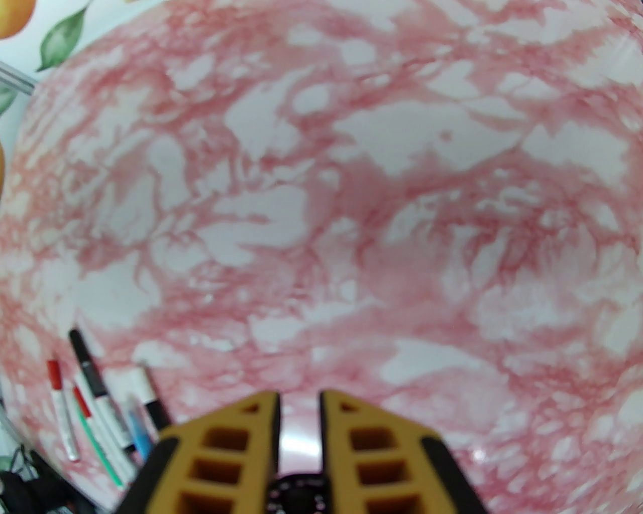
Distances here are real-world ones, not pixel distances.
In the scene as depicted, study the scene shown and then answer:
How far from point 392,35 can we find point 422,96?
0.067 meters

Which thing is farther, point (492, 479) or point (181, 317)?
point (181, 317)

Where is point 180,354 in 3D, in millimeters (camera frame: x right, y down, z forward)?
(-98, 90, 246)

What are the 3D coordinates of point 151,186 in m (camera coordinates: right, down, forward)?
(-0.136, -0.050, 0.279)

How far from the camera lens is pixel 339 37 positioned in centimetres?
24.1

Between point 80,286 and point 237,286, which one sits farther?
point 80,286

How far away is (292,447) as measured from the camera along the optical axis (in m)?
0.207

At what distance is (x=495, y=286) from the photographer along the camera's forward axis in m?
0.182

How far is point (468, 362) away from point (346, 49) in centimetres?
24.8

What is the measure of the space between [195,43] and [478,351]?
14.77 inches

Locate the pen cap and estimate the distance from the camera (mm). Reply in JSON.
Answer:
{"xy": [155, 414], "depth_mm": 233}

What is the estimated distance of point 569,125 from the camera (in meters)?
0.172

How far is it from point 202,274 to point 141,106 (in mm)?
202

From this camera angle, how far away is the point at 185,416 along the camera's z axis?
238mm

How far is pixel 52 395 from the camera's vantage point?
307 mm

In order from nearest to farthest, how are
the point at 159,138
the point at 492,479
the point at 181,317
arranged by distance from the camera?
1. the point at 492,479
2. the point at 181,317
3. the point at 159,138

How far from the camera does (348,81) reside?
0.763ft

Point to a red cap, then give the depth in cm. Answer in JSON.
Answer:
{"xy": [54, 376], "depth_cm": 29.1}

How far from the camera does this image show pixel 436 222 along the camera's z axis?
0.656 ft
